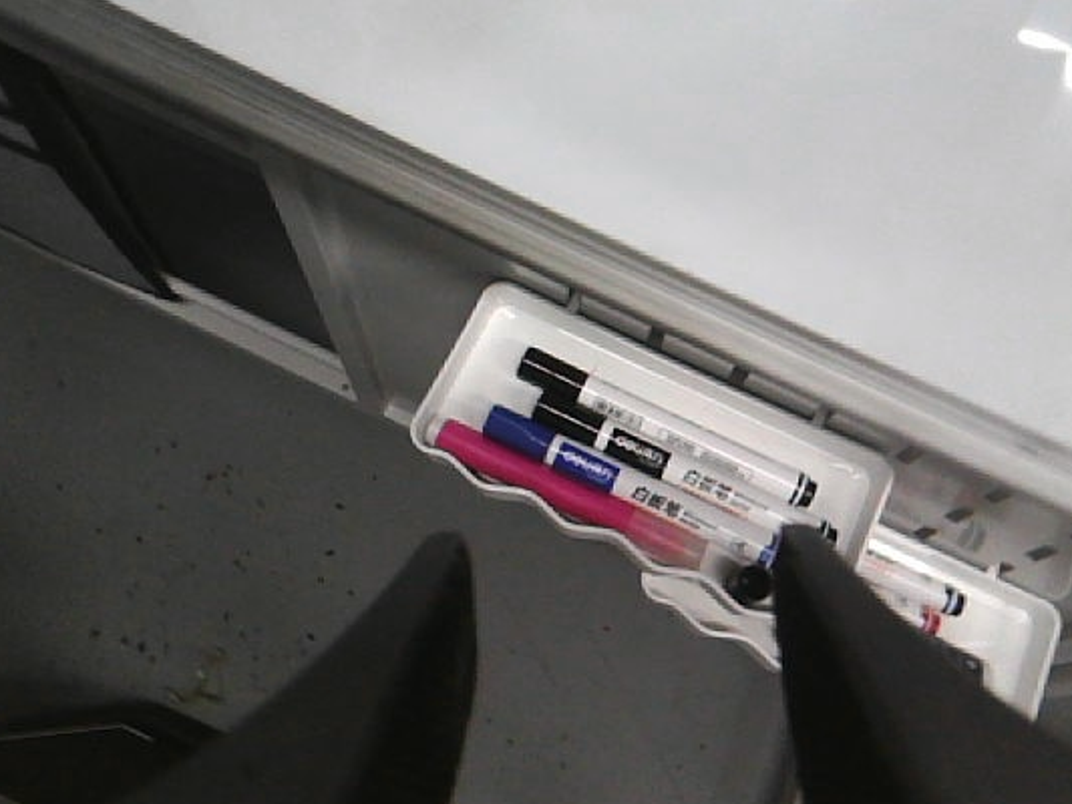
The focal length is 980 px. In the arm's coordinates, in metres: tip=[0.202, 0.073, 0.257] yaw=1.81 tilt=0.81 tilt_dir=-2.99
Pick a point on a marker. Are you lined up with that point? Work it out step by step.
Marker: at (564, 380)
Spot straight below the gripper: (544, 786)
Gap right in the picture ≈ 0.000 m
Gap up in the picture ≈ 0.150 m
Picture right, in the arm's axes = (cos(yaw), sin(yaw)) = (cos(1.81), sin(1.81)) = (-0.237, 0.972)
Picture up, in the arm's axes = (-sin(yaw), cos(yaw)) = (-0.972, -0.237)
Move = gap right × picture right + gap up × picture up = 0.000 × (-0.237, 0.972) + 0.150 × (-0.972, -0.237) = (-0.146, -0.036) m
New position = tip + move = (0.202, 0.073) + (-0.146, -0.036) = (0.056, 0.037) m
Length of the move = √((-0.146)² + (-0.036)²) = 0.150 m
Lined up (within 0.02 m)? 0.150 ≥ 0.02, so no
